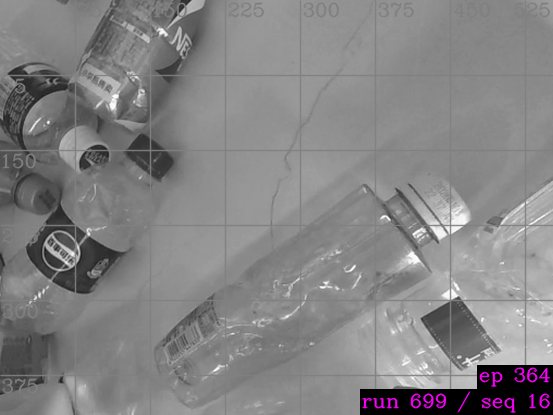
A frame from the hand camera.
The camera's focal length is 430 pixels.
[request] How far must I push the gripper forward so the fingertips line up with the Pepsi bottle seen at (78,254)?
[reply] 0.180 m
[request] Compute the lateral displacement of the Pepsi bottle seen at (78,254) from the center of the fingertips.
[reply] 0.098 m to the left
